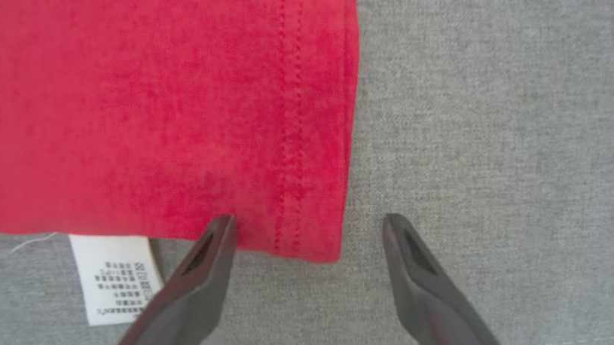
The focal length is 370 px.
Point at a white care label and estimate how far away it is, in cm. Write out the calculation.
Location: (114, 278)
Edge pixels: (80, 283), (158, 265)
Size in the image = sqrt((158 - 80)^2 + (283 - 265)^2) = 80 px
Physical size ≈ 2.4 cm
Distance from the camera = focal length * physical size / size in the image = 370 * 2.4 / 80 = 11.1 cm
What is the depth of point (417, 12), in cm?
10.6
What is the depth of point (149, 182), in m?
0.103
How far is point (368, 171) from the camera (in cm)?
10.8
